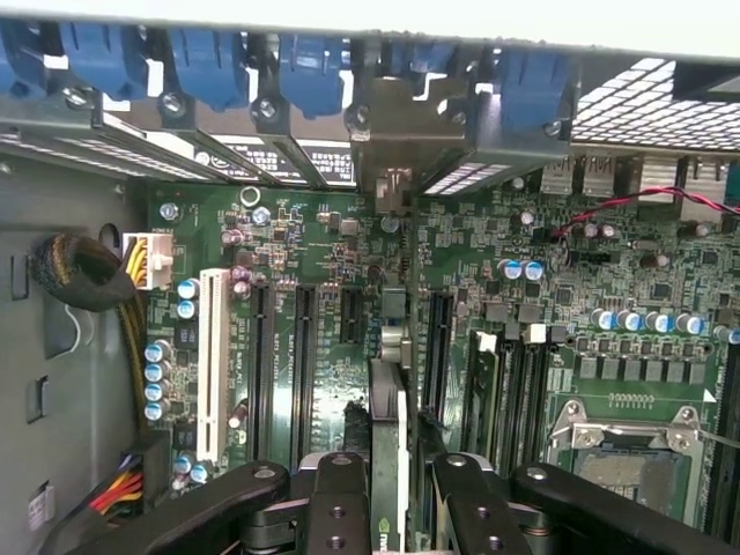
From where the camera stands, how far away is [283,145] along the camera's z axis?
0.366 feet

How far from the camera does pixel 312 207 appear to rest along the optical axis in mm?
207

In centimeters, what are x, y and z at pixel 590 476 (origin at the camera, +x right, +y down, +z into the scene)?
(10.7, 9.4, 21.8)

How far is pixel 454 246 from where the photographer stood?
210 mm

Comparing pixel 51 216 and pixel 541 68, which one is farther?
pixel 51 216

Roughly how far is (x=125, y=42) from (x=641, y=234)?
0.702 ft

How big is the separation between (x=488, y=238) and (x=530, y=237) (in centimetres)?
1.9

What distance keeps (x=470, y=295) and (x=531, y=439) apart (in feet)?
0.250

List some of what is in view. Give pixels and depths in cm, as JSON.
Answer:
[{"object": "green motherboard", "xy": [313, 243], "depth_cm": 20.9}, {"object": "silver processor socket", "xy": [630, 445], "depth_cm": 21.6}, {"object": "gpu", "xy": [389, 428], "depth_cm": 13.1}]

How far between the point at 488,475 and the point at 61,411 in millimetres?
154

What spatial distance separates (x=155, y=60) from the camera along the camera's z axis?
0.301ft

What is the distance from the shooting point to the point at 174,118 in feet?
0.320

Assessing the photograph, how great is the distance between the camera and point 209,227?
20.7 centimetres

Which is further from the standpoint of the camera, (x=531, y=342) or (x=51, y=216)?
(x=531, y=342)

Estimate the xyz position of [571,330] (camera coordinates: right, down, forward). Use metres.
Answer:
(0.096, 0.022, 0.214)

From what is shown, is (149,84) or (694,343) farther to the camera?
(694,343)

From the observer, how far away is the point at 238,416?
8.21 inches

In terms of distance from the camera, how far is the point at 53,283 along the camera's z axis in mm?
145
